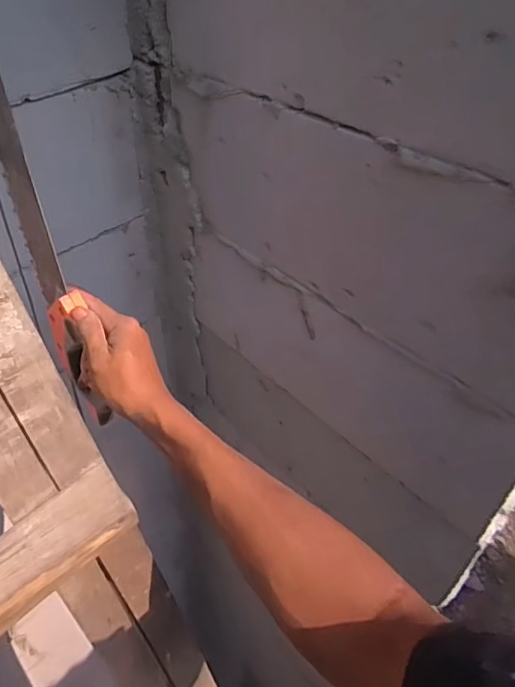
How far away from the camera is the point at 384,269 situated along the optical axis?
487 millimetres

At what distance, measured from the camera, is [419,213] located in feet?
1.399

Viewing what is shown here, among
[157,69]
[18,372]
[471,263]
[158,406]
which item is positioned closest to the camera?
[18,372]

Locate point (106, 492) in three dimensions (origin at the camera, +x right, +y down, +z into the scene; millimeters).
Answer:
(-121, 115, 412)

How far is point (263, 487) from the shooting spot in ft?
1.453

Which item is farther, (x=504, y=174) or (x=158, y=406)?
(x=158, y=406)

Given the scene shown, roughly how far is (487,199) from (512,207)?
1.8 cm

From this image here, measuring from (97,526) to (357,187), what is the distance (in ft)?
1.164

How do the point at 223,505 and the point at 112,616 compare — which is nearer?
the point at 223,505

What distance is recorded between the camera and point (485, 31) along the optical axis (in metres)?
0.319

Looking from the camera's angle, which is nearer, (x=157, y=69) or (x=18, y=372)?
(x=18, y=372)

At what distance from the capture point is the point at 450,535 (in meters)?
0.631

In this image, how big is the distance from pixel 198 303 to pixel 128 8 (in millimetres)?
415

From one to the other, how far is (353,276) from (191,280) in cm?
31.0

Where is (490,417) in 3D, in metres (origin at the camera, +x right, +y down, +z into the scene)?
(0.201, 0.060, 0.492)

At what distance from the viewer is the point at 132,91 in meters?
0.569

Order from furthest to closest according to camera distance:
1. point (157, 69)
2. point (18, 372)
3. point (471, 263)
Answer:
point (157, 69)
point (471, 263)
point (18, 372)

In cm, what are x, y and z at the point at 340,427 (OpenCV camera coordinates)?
(10.0, 10.1, 68.2)

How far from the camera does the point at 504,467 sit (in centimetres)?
51.8

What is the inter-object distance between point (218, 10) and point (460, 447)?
19.19 inches

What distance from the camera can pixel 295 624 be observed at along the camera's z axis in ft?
1.344

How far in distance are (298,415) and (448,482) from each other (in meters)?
0.213

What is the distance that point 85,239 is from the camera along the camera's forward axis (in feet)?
2.130
